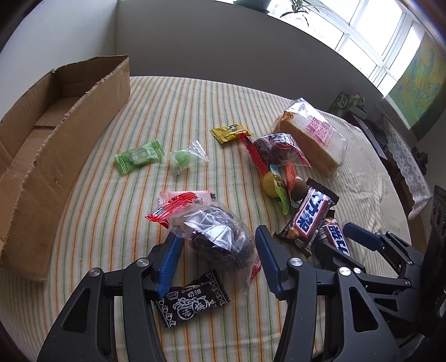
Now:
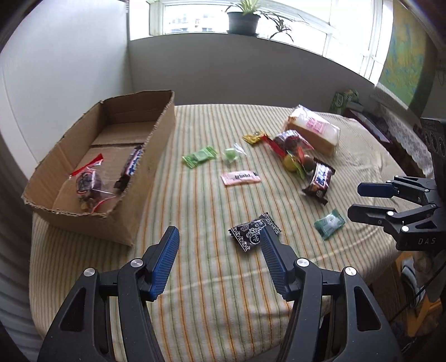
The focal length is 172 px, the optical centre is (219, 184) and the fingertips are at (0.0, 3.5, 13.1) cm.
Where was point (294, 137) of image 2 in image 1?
[286, 146]
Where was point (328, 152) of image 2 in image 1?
[327, 171]
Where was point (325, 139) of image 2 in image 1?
[329, 153]
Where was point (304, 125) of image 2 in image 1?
[303, 127]
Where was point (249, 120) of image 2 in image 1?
[228, 106]
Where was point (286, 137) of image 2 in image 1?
[274, 144]
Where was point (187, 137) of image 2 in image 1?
[134, 122]
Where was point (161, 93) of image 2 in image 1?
[114, 60]
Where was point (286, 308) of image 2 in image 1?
out of view
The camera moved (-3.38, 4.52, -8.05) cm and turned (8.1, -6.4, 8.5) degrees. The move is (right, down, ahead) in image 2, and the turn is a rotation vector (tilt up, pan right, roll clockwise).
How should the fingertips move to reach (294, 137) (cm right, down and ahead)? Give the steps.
In image 1: (286, 146)
Lens distortion: too large to triangulate
Estimated depth ≈ 23.8 cm
Right of the camera ≈ 11.5 cm
Down from the camera ≈ -7.2 cm
Offset = (right, down, depth) - fingertips = (11.5, -7.2, 23.8) - (0.0, 3.5, 13.1) = (11.5, -10.7, 10.7) cm
Would closing now pinch that exact spot? no
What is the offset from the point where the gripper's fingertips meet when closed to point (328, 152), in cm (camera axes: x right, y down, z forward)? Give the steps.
In image 1: (327, 171)
Lens distortion: too large to triangulate
Estimated depth ≈ 26.1 cm
Right of the camera ≈ 19.7 cm
Down from the camera ≈ -5.8 cm
Offset = (right, down, depth) - fingertips = (19.7, -5.8, 26.1) - (0.0, 3.5, 13.1) = (19.7, -9.3, 13.0) cm
Would closing now pinch that exact spot? no
